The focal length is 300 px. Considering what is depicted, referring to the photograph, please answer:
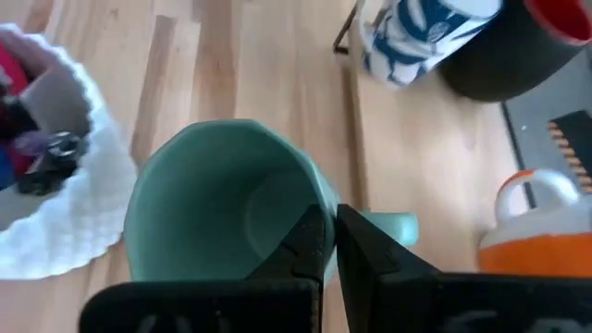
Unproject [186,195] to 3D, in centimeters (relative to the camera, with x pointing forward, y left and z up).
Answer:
(13.2, 5.1, -1.2)

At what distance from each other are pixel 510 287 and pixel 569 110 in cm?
257.1

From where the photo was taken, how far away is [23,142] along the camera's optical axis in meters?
0.12

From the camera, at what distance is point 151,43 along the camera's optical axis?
0.990ft

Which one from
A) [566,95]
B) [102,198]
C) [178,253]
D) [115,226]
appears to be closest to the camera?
[178,253]

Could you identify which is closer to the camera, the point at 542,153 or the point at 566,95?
the point at 542,153

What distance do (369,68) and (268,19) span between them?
0.14 m

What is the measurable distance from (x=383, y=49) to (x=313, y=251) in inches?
10.19

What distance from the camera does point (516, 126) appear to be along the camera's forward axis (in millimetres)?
1704

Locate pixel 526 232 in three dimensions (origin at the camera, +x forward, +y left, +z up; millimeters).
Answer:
(233, -177, -51)

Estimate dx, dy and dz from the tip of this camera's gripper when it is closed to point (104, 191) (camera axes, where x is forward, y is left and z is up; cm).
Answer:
(5.2, 11.8, 0.6)

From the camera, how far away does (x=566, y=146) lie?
5.835ft

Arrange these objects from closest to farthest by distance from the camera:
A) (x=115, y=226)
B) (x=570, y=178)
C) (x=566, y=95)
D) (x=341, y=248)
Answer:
(x=341, y=248), (x=115, y=226), (x=570, y=178), (x=566, y=95)

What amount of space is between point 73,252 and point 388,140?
26.6cm

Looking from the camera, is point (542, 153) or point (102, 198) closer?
point (102, 198)

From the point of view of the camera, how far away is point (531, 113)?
1.79 m

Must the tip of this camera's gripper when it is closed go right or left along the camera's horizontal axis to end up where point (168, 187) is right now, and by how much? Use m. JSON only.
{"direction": "left", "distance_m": 0.065}

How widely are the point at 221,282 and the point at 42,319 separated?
25.8cm

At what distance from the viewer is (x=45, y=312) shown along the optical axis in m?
0.21

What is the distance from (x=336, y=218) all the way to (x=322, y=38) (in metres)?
0.34

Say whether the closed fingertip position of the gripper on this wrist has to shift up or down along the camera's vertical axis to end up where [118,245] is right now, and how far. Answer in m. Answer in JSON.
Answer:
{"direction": "down", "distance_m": 0.043}

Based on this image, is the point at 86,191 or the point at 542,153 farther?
the point at 542,153

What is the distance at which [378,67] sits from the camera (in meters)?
0.30

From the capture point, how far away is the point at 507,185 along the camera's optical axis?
0.25 metres

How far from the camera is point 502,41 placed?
27.4 centimetres

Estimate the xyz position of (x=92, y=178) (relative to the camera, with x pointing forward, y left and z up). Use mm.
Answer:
(144, 101, -5)

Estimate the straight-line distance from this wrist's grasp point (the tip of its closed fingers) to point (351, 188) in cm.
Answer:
21.2
